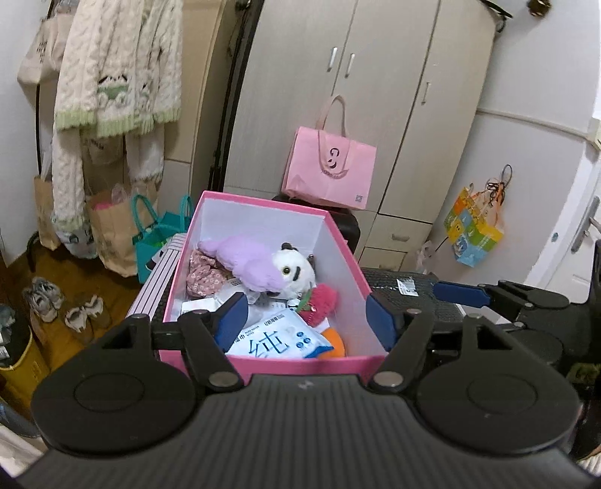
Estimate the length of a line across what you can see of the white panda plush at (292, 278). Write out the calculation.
Physical size ≈ 7.1 cm
Endpoints: (291, 298), (296, 248)
Apparent size = √((296 - 291)² + (298 - 248)²) = 50 px
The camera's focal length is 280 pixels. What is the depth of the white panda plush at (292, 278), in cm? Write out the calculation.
Depth = focal length × physical size / apparent size = 280 × 7.1 / 50 = 39.8 cm
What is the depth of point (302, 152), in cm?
100.4
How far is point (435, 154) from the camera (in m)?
1.162
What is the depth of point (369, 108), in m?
1.033
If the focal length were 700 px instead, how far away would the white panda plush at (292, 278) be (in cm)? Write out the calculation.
Depth = focal length × physical size / apparent size = 700 × 7.1 / 50 = 99.4 cm
